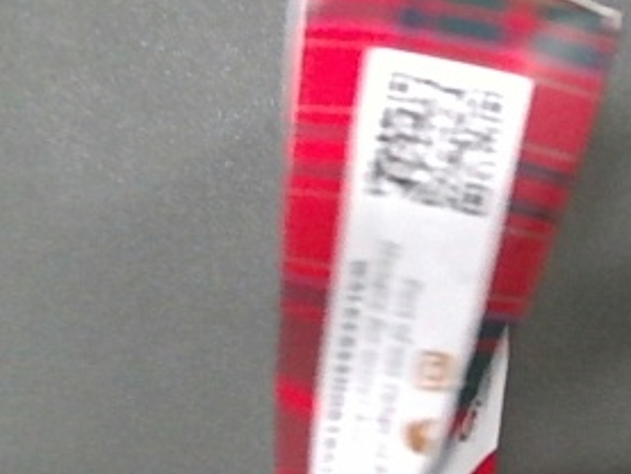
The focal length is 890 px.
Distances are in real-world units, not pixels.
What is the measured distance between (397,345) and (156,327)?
12.7 centimetres

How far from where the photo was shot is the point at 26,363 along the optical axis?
0.228 metres

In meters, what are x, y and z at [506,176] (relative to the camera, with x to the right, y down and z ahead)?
(0.023, -0.007, 0.105)

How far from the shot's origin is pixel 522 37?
0.105 m

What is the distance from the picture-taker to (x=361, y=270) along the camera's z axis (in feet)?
0.348

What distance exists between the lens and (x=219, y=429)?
0.728ft

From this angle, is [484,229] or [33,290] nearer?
[484,229]

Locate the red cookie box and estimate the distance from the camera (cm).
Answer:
[415,249], 10.5 cm

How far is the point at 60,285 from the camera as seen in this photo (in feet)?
0.739

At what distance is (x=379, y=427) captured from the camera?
4.18 inches

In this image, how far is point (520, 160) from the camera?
105 millimetres

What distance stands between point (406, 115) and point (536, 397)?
125 millimetres

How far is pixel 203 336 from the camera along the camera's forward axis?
22.1 centimetres

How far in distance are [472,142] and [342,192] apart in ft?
0.054

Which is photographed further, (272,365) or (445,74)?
(272,365)

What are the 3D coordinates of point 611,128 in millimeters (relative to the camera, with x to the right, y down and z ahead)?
(70, -25, 202)

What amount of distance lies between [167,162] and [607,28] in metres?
0.130

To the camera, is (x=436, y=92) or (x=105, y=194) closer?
(x=436, y=92)
